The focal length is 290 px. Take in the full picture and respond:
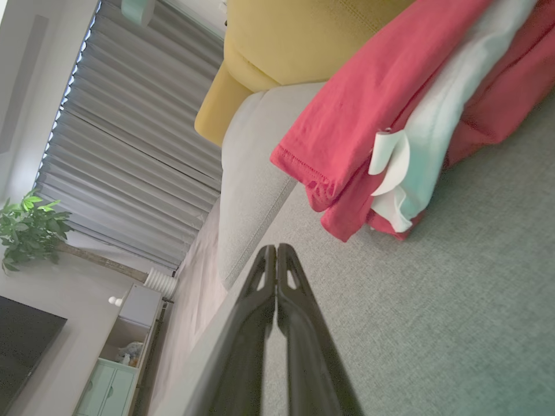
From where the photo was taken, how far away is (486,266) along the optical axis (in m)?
0.134

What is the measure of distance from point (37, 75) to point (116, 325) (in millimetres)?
2737

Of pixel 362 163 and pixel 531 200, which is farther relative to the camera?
pixel 362 163

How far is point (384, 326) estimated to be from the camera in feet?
0.534

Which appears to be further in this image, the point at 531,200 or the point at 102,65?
the point at 102,65

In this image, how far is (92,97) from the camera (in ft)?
10.512

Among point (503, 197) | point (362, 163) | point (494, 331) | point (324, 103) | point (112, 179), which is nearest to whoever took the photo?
point (494, 331)

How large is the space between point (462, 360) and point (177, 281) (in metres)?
3.680

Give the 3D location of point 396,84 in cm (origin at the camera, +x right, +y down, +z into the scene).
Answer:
(6.5, -6.8, 16.2)

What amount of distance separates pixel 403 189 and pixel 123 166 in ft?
12.791

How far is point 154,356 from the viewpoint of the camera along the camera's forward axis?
8.710ft

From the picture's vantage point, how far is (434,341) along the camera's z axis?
0.448 feet

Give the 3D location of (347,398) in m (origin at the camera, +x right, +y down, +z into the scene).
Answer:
(0.013, 0.037, 0.052)

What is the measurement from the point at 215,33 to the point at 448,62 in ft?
11.787

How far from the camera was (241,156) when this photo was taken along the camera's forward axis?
3.471ft

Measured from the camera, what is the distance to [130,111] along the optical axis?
331.4 cm

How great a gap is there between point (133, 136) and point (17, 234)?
1.557 meters

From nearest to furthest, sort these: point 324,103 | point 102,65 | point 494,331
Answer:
point 494,331 → point 324,103 → point 102,65

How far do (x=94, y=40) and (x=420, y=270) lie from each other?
12.937 feet

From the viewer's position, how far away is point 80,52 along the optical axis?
9.956 feet

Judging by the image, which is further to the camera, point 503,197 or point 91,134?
point 91,134

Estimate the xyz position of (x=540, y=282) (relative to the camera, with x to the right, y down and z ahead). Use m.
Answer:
(0.109, 0.031, 0.114)

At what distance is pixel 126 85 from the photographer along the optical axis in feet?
10.582
